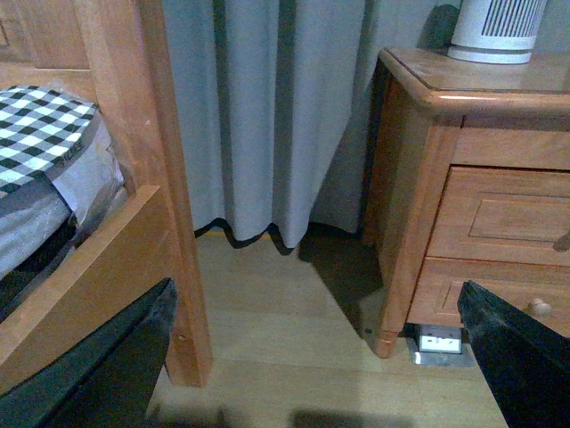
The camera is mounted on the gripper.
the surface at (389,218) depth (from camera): 616 millimeters
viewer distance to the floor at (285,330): 729 millimeters
